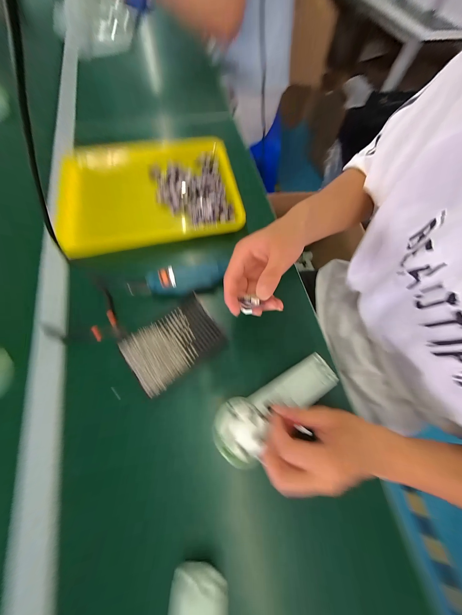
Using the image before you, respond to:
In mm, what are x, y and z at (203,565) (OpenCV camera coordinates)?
(-28, 268, 210)

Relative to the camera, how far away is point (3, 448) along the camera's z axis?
0.45 metres

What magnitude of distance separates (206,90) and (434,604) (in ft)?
6.89

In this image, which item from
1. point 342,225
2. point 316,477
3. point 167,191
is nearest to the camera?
point 316,477

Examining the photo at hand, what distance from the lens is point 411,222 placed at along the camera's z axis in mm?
255

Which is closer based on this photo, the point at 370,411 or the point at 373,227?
the point at 373,227

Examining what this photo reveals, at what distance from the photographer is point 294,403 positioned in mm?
267

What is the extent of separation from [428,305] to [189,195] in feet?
1.34

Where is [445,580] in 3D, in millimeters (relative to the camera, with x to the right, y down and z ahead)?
(867, 1106, 820)

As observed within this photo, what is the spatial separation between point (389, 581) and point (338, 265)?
4.350 ft

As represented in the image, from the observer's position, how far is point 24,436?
0.48 m

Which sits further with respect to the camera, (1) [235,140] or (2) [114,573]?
(1) [235,140]

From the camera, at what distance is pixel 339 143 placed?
3.524 feet

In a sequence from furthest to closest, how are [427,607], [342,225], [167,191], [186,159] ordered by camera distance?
[427,607] > [186,159] > [167,191] > [342,225]

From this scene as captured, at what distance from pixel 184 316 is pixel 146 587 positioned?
302 mm

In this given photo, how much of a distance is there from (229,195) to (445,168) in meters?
0.31

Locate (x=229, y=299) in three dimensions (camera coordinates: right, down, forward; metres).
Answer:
(-0.001, -0.009, 0.234)

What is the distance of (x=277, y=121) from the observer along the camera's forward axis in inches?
39.49

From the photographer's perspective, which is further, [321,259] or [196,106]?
[196,106]

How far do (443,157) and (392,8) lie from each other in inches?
37.71

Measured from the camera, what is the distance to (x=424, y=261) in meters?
0.23

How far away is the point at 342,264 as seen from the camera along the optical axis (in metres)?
0.48

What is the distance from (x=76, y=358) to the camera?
0.32m
